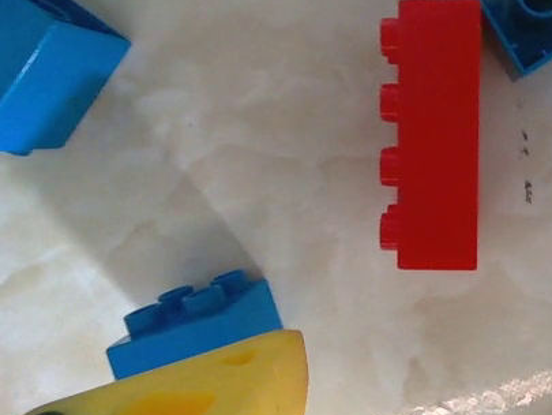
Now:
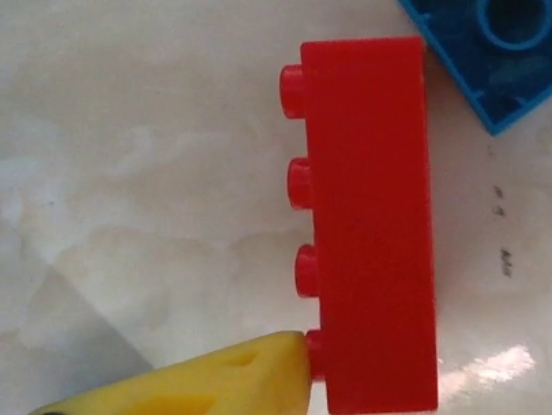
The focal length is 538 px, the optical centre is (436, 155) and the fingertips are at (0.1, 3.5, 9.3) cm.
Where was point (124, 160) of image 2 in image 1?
[246, 95]
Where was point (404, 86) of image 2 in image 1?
[464, 29]
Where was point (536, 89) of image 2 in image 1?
out of view
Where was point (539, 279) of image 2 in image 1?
out of view
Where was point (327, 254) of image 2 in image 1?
[406, 155]
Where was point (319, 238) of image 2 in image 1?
[401, 142]
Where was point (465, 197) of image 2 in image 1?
[499, 138]
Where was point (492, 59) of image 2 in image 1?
[523, 29]
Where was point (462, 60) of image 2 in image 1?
[503, 24]
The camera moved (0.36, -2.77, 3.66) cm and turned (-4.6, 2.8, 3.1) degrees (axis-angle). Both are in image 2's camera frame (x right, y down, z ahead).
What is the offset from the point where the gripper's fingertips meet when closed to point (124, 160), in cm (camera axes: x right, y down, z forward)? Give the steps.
In image 1: (246, 95)
Lens distortion: small
Corrected for the turn = (246, 95) rotated by (4.6, -2.8, -3.1) degrees = (209, 61)
Parallax in y = 61 - 160 = -99 px
Pixels from centre = 61 - 155 = -94 px
Depth = (focal length · move down - pixels from centre · move ahead) / parallax = (538 · (-2.77) - (-94) · 3.66) / (-99) = (-1490.26 - (-344.04)) / (-99) = -1146.22 / (-99) = 11.6 cm
Right of the camera = (x - centre x) · depth / focal length = (124 - 436) · 11.6 / 538 = -6.7 cm
Down from the camera = (y - centre y) · depth / focal length = (160 - 155) · 11.6 / 538 = 0.1 cm
Offset = (right, down, depth) - fingertips = (-6.7, 0.1, 11.6) - (0.1, 3.5, 9.3) = (-6.8, -3.4, 2.3) cm
Between the fingers? no
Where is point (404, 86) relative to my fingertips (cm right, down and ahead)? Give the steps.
In image 1: (464, 29)
Lens distortion: small
Corrected for the turn = (464, 29) rotated by (4.6, -2.8, -3.1) degrees = (430, -18)
Parallax in y = -18 - 86 = -104 px
Pixels from centre = -18 - 155 = -173 px
Depth = (focal length · move down - pixels from centre · move ahead) / parallax = (538 · (-2.77) - (-173) · 3.66) / (-104) = (-1490.26 - (-633.18)) / (-104) = -857.08 / (-104) = 8.2 cm
Right of the camera = (x - centre x) · depth / focal length = (404 - 436) · 8.2 / 538 = -0.5 cm
Down from the camera = (y - centre y) · depth / focal length = (86 - 155) · 8.2 / 538 = -1.1 cm
Offset = (right, down, depth) - fingertips = (-0.5, -1.1, 8.2) - (0.1, 3.5, 9.3) = (-0.6, -4.6, -1.1) cm
Between the fingers? no
